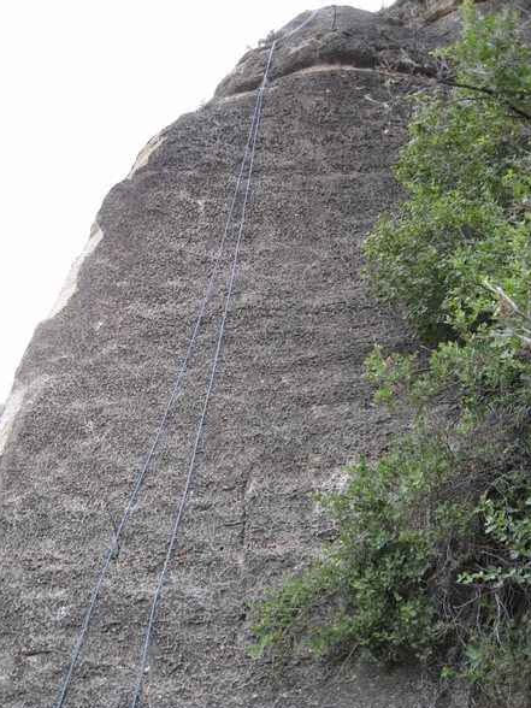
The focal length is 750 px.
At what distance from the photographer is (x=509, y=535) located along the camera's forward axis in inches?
131

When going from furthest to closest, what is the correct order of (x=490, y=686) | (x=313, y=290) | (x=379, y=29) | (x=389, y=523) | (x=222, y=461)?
1. (x=379, y=29)
2. (x=313, y=290)
3. (x=222, y=461)
4. (x=389, y=523)
5. (x=490, y=686)

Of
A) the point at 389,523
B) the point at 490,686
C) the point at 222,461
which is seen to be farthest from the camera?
the point at 222,461

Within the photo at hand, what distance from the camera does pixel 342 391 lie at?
4806 mm

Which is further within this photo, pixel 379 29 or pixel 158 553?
pixel 379 29

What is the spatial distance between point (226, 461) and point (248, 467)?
148 mm

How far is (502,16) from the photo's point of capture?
4136 millimetres

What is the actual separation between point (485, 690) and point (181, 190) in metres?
4.49

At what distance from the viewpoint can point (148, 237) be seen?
19.6ft

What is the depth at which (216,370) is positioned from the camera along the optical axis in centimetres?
505

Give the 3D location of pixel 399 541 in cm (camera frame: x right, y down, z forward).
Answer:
(65, 91, 361)

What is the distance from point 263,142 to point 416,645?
4609 mm

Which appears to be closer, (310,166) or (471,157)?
(471,157)

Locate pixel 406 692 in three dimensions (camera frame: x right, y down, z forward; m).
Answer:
(0.65, 1.56, 3.44)

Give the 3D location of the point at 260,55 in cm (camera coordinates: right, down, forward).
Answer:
(-5, -318, 794)

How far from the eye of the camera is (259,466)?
4514 millimetres

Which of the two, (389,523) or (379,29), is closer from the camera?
(389,523)

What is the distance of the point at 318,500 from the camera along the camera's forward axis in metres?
3.85

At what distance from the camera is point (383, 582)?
359 centimetres

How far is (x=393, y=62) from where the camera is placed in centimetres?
721

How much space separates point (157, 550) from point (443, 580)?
1.63m

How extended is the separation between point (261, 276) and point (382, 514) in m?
2.40

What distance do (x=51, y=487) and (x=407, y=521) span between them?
2260 millimetres
